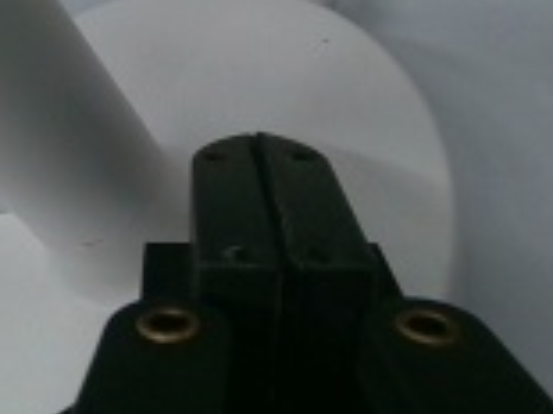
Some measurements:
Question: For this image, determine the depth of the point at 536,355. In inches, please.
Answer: 5.1 in

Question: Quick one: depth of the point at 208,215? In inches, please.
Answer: 3.2 in

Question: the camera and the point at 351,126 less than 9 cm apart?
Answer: no

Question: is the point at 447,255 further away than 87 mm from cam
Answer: yes

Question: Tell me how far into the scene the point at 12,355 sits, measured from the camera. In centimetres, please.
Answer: 11.7 cm

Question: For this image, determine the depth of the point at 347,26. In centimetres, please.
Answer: 13.1 cm

